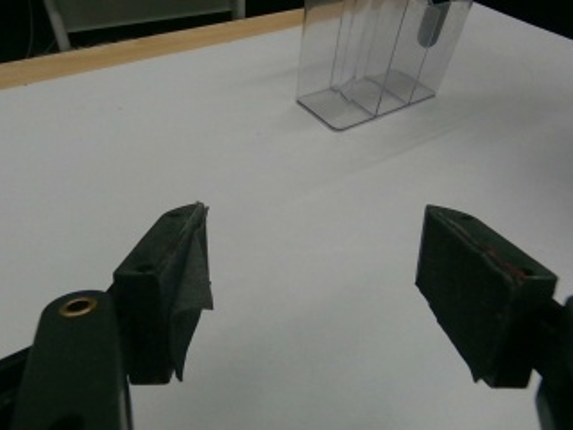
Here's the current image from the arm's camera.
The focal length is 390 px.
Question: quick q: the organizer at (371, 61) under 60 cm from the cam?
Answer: yes

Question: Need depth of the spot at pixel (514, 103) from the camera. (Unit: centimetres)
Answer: roughly 37.2 cm

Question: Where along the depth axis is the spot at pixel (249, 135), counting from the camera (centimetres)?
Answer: roughly 30.0 cm

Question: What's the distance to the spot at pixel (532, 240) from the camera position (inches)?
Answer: roughly 9.8 in

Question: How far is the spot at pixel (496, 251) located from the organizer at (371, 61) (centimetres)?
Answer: roughly 23.5 cm

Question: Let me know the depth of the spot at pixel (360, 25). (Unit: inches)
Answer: roughly 10.2 in

